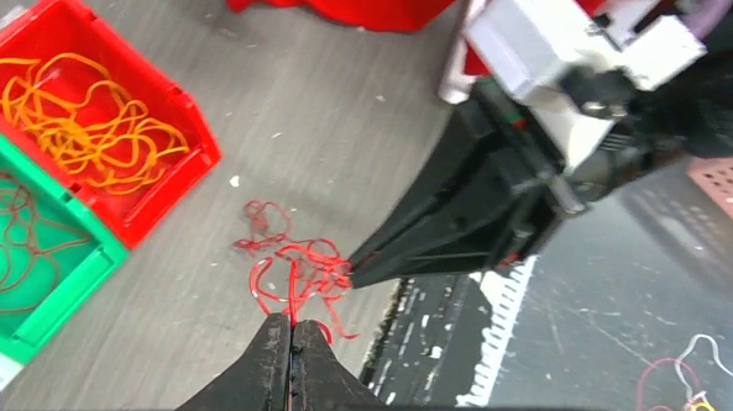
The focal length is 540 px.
* **the red plastic bin measured width:** 0.118 m.
* **depth at the pink basket:** 0.629 m.
